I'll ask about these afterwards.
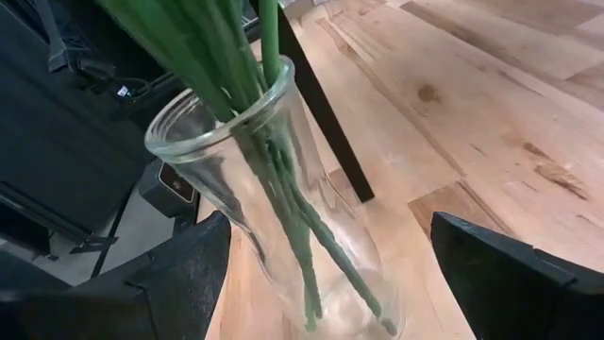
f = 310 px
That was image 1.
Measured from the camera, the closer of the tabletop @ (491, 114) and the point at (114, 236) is the tabletop @ (491, 114).
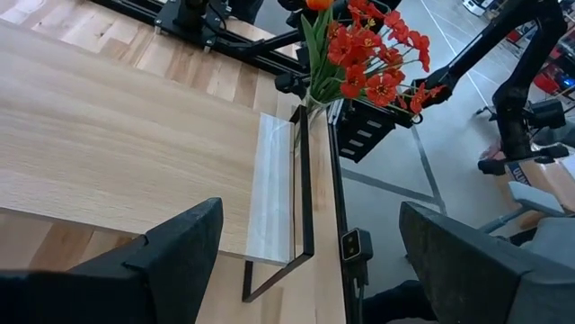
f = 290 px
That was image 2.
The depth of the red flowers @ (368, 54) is 38.1 cm.
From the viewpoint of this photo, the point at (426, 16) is 408.9 cm away.
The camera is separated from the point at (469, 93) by 400.7 cm.
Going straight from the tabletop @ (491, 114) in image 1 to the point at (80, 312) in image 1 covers 26.2 cm.
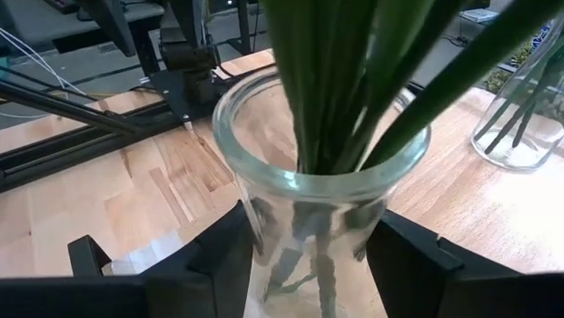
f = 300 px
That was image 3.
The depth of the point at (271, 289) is 9.9 cm.
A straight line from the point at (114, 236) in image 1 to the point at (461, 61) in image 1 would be 230.6 cm long.
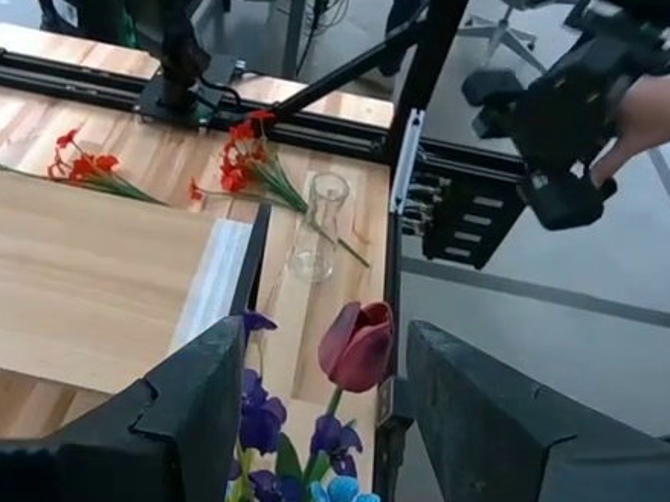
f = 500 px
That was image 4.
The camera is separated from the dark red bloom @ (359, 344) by 24.0 cm.
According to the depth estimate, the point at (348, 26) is 271.0 cm from the camera.
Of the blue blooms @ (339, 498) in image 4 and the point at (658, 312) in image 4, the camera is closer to the blue blooms @ (339, 498) in image 4.
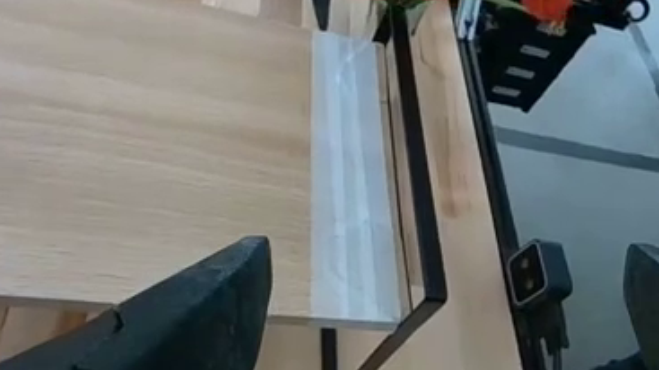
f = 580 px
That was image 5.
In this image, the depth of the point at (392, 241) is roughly 30.6 cm.
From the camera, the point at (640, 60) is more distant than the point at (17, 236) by 218.5 cm.
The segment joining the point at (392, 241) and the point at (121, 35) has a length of 18.7 cm.
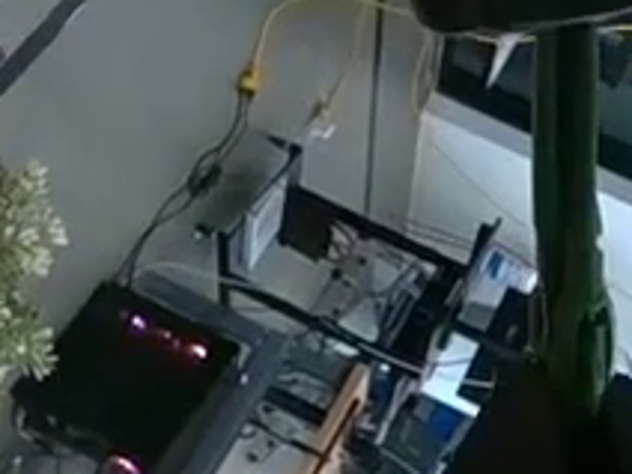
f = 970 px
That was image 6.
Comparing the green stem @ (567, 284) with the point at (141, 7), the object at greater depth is the point at (141, 7).
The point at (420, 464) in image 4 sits 138.8 cm from the camera.
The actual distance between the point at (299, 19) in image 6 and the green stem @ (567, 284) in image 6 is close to 368.6 cm.
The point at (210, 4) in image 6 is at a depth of 302.7 cm.
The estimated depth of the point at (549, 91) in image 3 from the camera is 20.9 cm.
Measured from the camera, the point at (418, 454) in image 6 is 350.5 cm away.
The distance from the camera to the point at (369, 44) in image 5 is 39.2 cm.
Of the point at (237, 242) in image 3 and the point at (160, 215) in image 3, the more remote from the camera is the point at (160, 215) in image 3.
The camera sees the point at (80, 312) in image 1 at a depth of 4.4 cm.
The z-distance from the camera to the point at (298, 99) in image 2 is 69.0 cm.
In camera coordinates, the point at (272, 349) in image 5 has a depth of 40.8 cm.
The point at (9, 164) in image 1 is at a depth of 174.9 cm.
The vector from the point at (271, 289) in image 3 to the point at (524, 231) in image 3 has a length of 20.3 cm.
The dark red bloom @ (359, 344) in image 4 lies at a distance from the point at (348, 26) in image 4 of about 277.5 cm.
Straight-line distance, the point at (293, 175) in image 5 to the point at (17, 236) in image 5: 12.7 cm.
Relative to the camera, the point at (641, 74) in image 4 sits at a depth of 32.9 cm.
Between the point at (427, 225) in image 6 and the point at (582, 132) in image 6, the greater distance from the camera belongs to the point at (427, 225) in image 6.
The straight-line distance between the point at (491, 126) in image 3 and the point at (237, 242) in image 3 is 26.8 cm.
